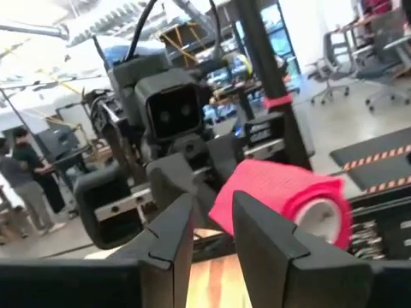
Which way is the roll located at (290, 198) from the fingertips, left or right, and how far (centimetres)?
I'd say 3.5 centimetres right.
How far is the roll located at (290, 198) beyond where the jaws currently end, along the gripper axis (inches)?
That'd be 0.6 inches.
